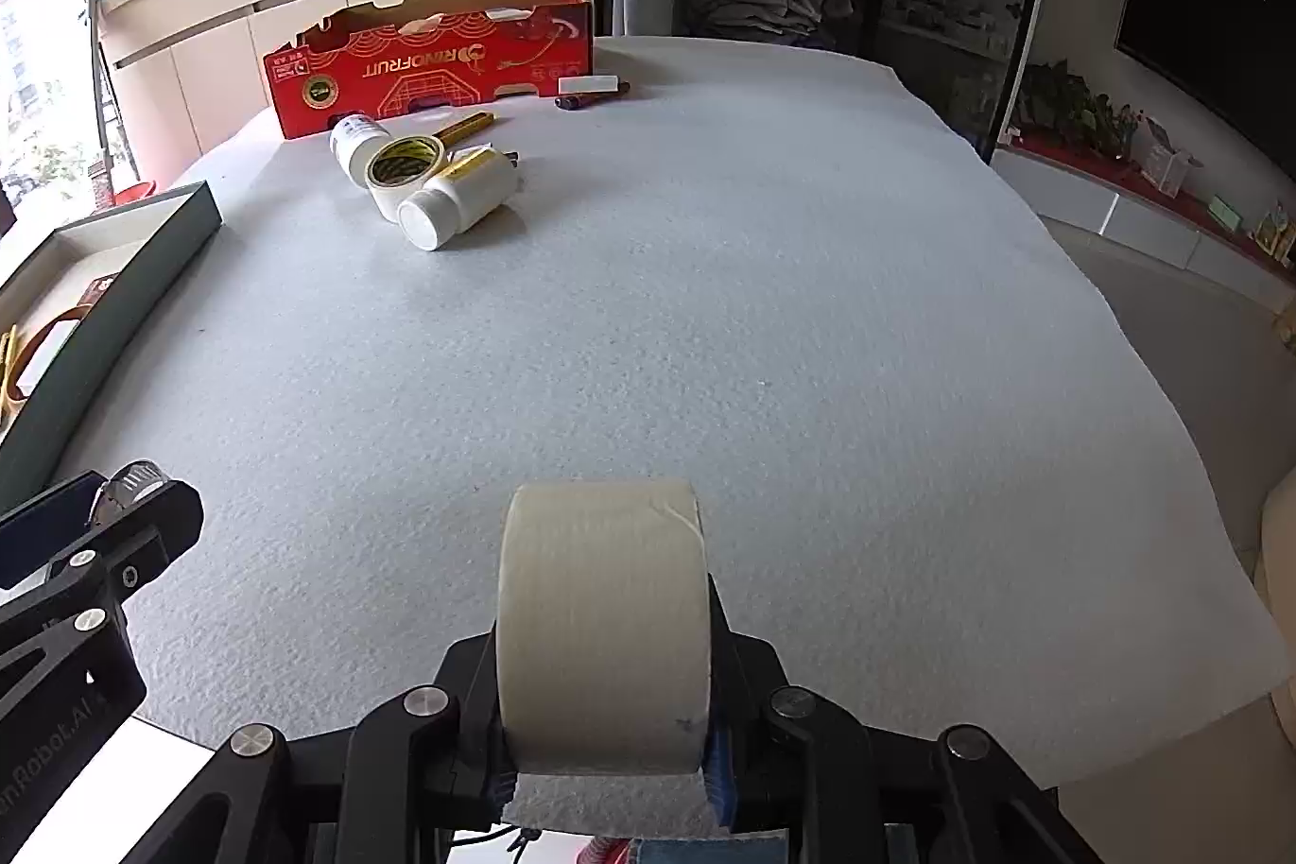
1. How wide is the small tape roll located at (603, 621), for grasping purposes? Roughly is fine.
~0.03 metres
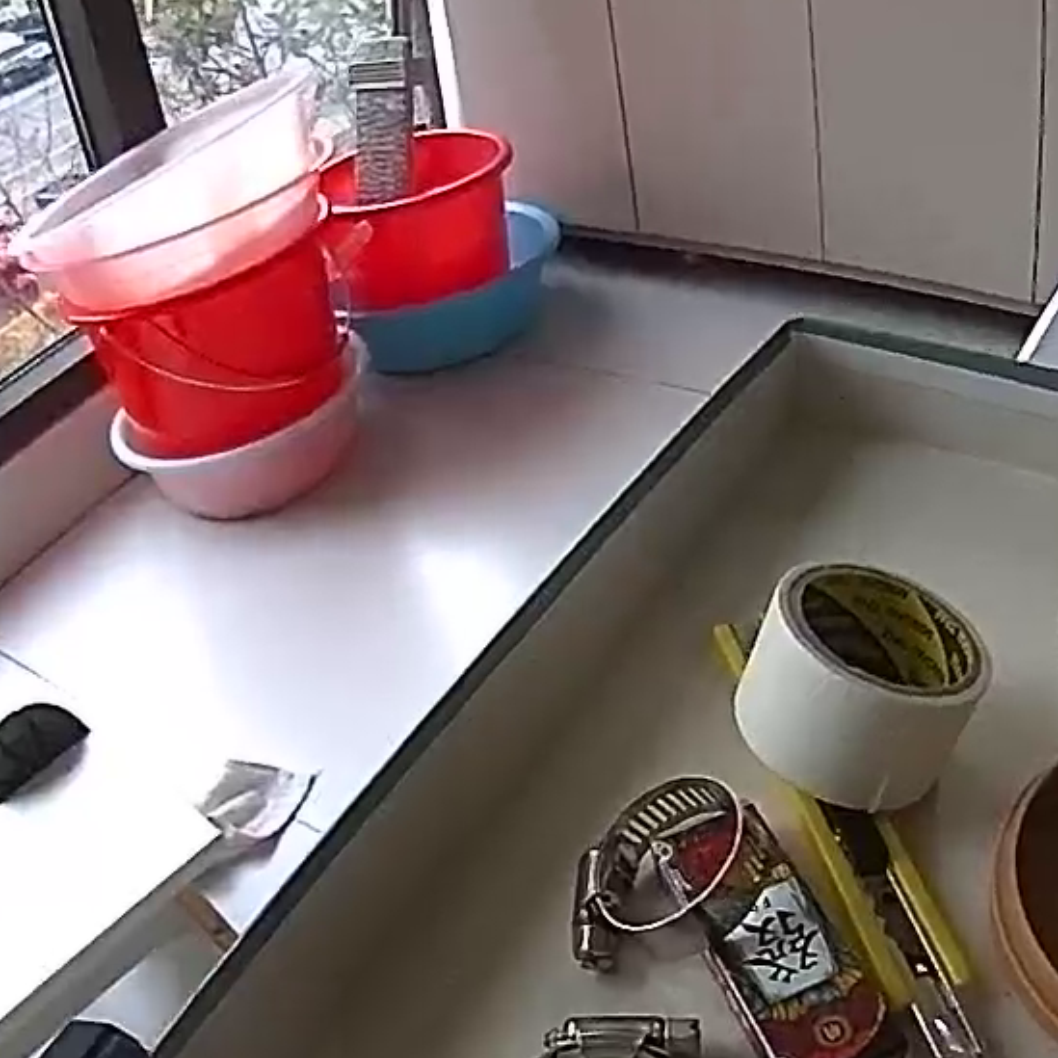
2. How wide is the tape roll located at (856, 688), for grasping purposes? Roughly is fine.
~0.04 metres
